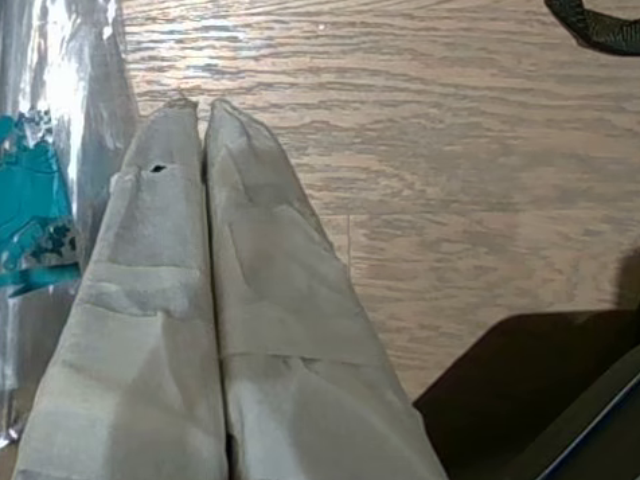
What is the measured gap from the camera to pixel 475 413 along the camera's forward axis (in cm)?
62.0

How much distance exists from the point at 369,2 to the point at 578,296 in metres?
0.24

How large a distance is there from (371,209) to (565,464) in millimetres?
220

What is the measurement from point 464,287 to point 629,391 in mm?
195

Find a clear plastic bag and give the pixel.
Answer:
(10,80)

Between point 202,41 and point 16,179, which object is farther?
point 202,41

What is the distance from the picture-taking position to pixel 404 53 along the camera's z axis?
1.908ft

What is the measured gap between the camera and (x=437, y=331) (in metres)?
0.61

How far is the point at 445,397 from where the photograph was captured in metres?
0.62

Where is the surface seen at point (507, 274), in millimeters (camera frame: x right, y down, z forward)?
(116, 21, 614)

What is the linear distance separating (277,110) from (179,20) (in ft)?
0.28

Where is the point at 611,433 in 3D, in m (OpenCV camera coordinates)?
(0.117, 0.080, 0.410)

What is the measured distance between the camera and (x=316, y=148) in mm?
580

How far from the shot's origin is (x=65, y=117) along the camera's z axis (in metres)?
0.47

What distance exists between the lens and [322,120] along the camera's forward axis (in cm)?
57.8

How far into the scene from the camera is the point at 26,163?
0.45 m

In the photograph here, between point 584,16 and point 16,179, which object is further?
point 584,16
